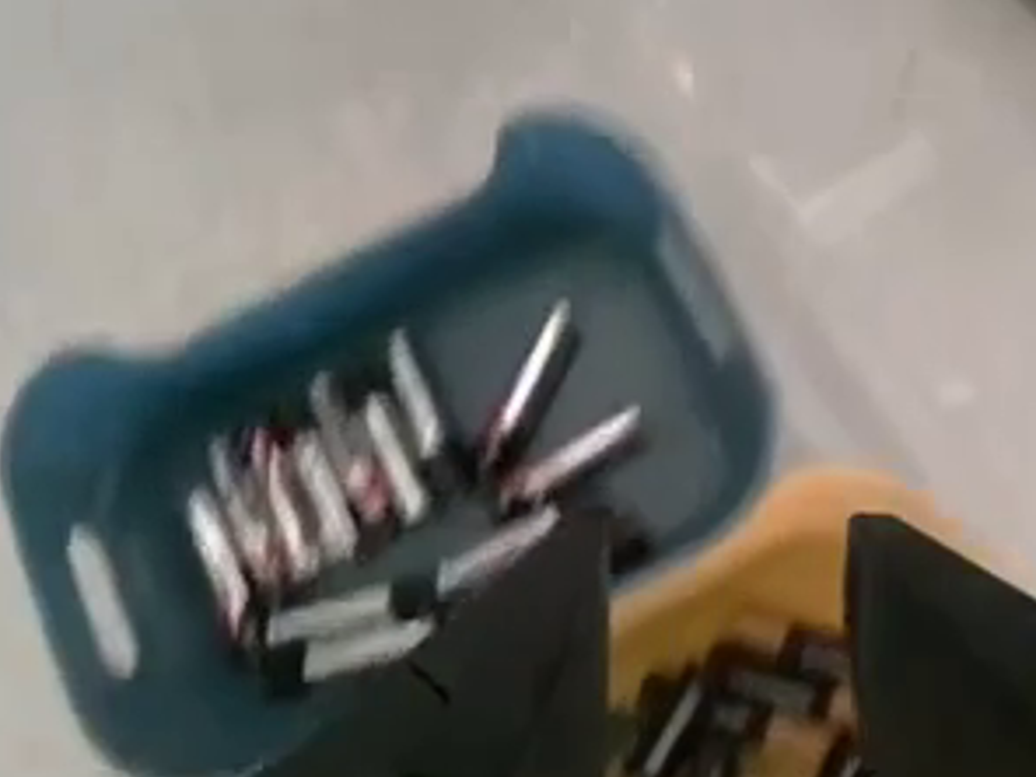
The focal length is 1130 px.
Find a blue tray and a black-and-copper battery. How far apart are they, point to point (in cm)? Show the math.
Blue tray: at (568, 229), depth ≈ 28.6 cm
Black-and-copper battery: at (537, 379), depth ≈ 28.4 cm
Difference in the image plane ≈ 3.9 cm
Depth difference = 28.6 − 28.4 = 0.2 cm
Distance = √(difference in the image plane² + depth difference²) = √(3.9² + 0.2²) = 3.9 cm
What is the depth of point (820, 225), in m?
0.298
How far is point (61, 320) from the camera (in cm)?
32.1
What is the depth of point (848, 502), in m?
0.225
